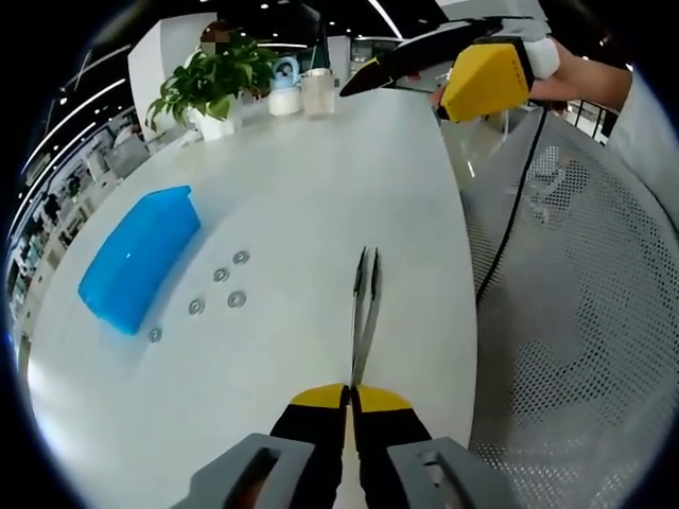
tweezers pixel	(354, 331)
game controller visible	no
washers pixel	(221, 275)
